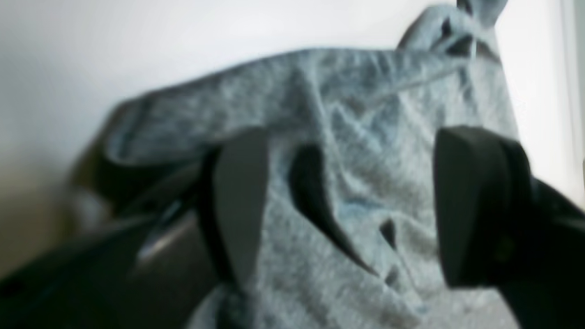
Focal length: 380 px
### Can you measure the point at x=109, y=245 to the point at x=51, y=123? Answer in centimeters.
About 8.7 centimeters.

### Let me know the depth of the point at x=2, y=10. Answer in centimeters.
Somewhere near 12.6 centimeters.

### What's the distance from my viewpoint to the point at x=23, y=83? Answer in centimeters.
I'd say 13.1 centimeters.

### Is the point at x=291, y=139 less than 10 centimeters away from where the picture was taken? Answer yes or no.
no

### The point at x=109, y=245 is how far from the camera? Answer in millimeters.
Maybe 67 millimeters.

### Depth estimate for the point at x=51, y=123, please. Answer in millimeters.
The camera is 136 millimeters from the point at x=51, y=123.

